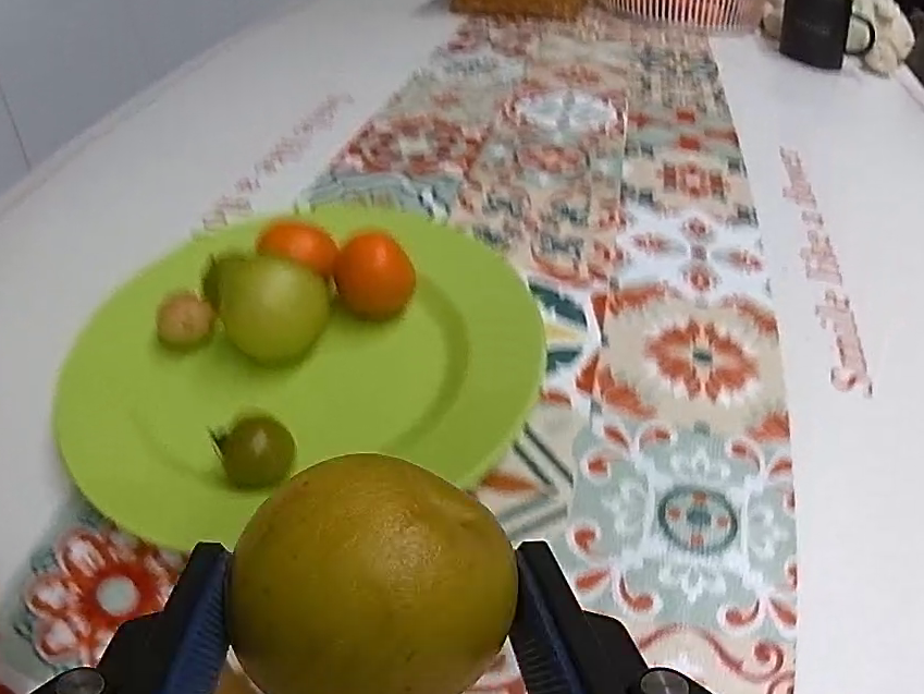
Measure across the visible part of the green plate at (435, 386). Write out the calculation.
Actual size: about 21.7 cm
Opposite edges: (54, 429), (539, 310)
Apparent size = sqrt((539 - 54)^2 + (429 - 310)^2) = 499 px
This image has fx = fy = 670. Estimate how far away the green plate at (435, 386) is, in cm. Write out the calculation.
Distance from the camera = focal length * actual size / apparent size = 670 * 21.7 / 499 = 29.1 cm
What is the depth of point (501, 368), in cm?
26.8
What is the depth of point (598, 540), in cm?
22.7
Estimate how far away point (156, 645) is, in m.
0.09
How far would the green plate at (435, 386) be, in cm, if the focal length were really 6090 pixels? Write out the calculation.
Distance from the camera = focal length * actual size / apparent size = 6090 * 21.7 / 499 = 264.8 cm
